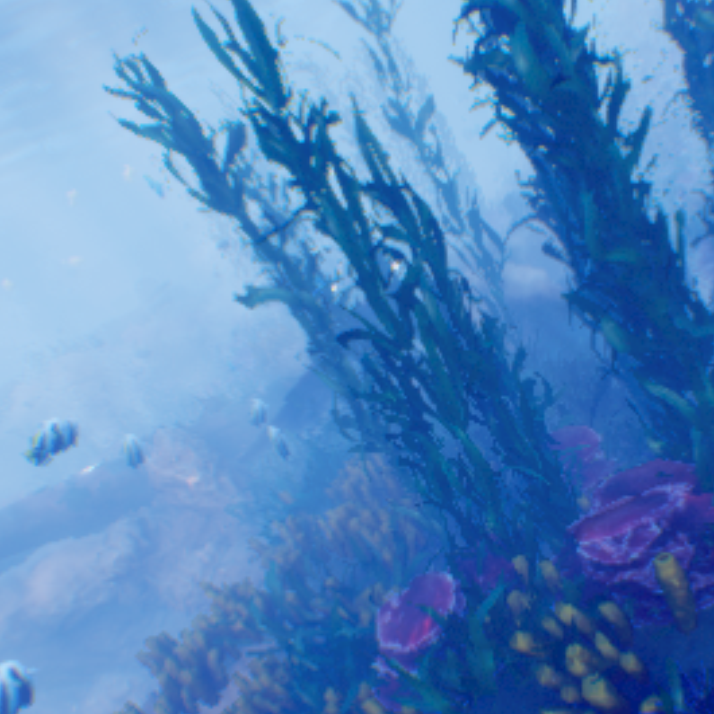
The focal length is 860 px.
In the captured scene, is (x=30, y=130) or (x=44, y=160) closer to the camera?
(x=30, y=130)

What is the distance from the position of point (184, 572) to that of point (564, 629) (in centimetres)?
1141

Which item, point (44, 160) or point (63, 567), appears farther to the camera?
point (44, 160)

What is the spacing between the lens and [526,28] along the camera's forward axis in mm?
6919

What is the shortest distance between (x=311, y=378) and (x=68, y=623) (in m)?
7.23

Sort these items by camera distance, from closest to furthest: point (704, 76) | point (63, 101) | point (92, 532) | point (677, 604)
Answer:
point (677, 604)
point (704, 76)
point (92, 532)
point (63, 101)

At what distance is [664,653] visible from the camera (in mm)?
5920

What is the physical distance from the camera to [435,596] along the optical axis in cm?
755

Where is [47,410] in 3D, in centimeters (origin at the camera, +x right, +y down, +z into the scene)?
(-1120, 223, 3429)

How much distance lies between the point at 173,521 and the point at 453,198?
8.92 meters

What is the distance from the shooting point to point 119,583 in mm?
17288

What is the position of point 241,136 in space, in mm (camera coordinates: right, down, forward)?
(-1104, -2218, 9438)

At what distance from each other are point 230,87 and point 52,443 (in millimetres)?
60746

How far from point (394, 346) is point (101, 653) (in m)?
14.7

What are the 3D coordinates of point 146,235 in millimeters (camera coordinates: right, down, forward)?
(-13392, -7681, 61413)

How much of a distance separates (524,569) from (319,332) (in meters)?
3.73

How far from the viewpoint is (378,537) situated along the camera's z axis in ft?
35.2

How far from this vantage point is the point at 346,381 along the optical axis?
392 inches

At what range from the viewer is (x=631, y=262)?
6642mm

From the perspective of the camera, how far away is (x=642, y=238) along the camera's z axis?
724 centimetres

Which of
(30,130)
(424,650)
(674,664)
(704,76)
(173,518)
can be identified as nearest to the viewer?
(674,664)

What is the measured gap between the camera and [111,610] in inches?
743
